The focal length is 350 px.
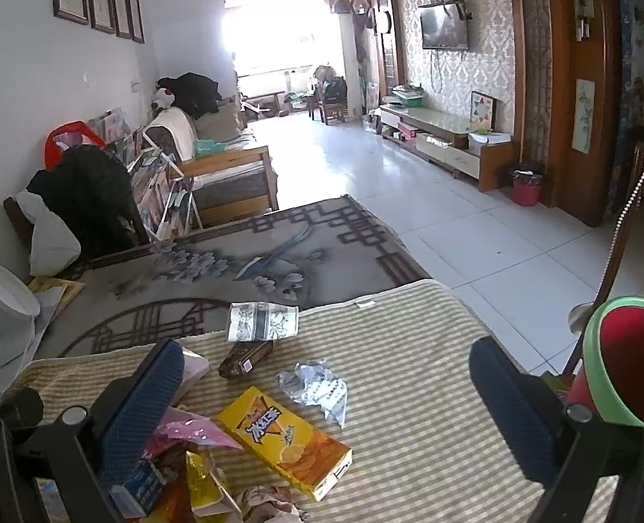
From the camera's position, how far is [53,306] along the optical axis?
55.5 centimetres

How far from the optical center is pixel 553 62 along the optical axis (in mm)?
1613

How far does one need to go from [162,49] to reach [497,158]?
10.415 ft

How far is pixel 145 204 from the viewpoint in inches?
50.69

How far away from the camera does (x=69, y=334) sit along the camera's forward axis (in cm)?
50.0

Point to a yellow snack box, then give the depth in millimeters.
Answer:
(284,436), 302 millimeters

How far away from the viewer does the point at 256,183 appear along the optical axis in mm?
2090

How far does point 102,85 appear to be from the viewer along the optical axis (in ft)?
4.700

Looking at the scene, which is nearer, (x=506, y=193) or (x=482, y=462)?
(x=482, y=462)

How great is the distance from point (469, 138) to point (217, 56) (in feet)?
8.399

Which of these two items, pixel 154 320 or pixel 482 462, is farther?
pixel 154 320

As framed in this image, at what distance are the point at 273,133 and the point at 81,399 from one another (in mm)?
4602

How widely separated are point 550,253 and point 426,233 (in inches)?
30.53

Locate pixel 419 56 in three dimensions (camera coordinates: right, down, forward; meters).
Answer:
(1.031, -2.149, 3.154)

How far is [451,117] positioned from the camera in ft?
9.630

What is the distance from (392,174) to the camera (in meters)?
2.913

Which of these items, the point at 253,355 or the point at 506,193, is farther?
the point at 506,193

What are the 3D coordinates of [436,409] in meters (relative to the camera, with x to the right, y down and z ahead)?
(0.121, 0.160, 0.339)
